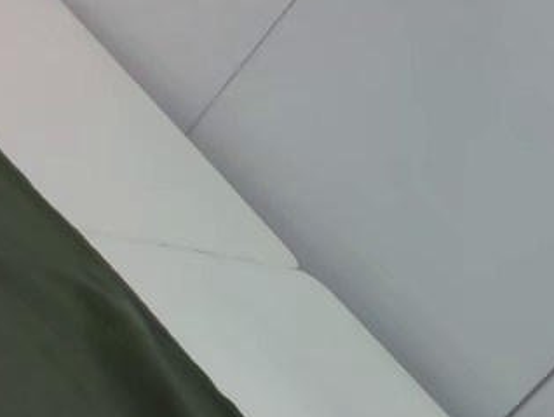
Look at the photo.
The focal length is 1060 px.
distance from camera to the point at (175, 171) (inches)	33.3
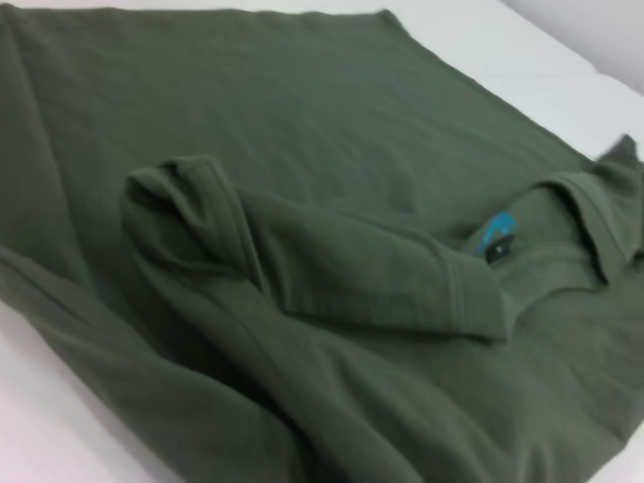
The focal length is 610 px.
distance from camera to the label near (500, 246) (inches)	15.1
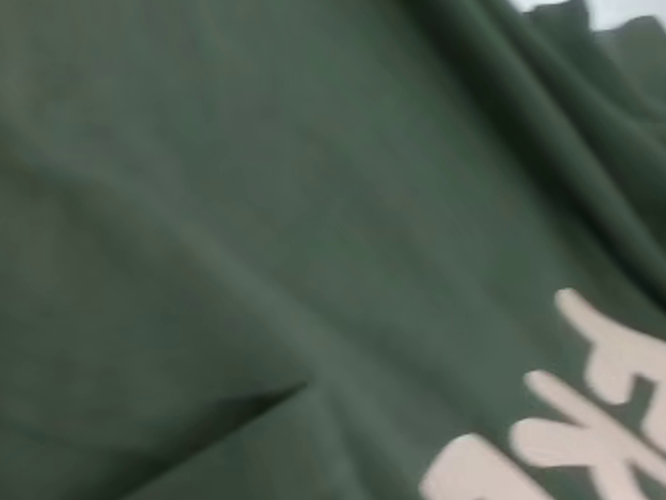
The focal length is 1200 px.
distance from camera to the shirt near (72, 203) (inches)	10.2
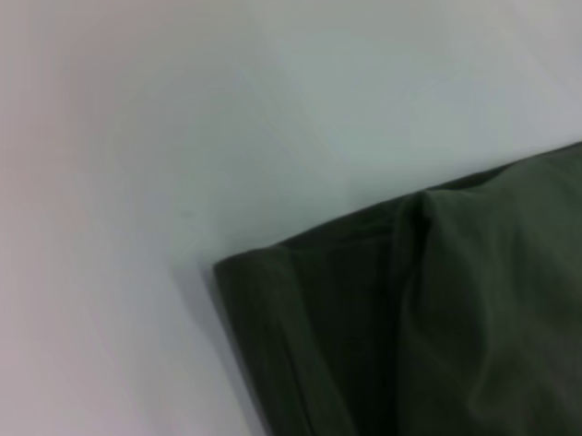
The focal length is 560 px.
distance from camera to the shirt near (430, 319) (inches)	8.2
